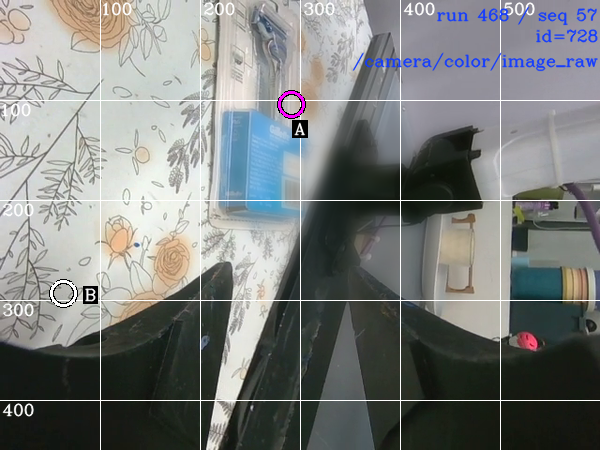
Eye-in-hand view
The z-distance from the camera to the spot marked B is 0.169 meters.
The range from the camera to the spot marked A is 0.335 meters.
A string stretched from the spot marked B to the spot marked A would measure 0.244 meters.
